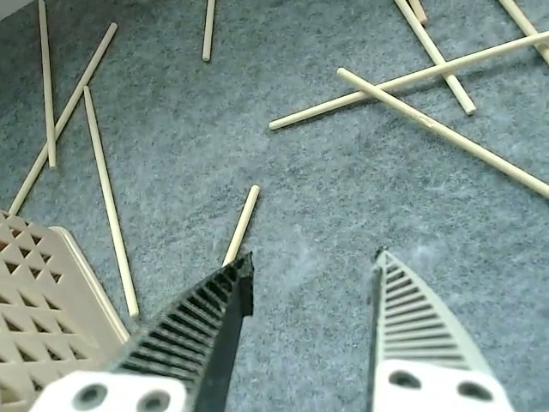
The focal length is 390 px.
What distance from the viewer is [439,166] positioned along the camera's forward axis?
23.1cm

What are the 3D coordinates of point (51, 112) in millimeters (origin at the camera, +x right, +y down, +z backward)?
(-163, -68, -295)

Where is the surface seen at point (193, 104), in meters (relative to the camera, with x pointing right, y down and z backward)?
(-0.050, -0.066, -0.266)

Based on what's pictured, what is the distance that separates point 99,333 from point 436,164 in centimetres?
21.5

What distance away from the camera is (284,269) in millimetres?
227

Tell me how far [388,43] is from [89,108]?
0.212m

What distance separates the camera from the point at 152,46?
28.8 centimetres

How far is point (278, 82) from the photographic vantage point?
26.5 cm

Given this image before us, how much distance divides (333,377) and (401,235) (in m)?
0.085

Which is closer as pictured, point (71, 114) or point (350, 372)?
point (350, 372)

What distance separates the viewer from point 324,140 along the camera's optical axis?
0.247 meters

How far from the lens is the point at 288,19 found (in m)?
0.281

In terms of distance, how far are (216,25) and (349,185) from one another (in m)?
0.158

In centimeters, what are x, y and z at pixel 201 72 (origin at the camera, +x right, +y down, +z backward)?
(-4.6, -9.1, -27.4)

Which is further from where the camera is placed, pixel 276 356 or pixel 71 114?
pixel 71 114

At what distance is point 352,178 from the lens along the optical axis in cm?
23.7

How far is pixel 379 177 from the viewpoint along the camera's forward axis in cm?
23.5

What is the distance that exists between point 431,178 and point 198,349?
18.5 cm

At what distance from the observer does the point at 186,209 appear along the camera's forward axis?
0.806ft

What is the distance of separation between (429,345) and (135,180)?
0.704 ft
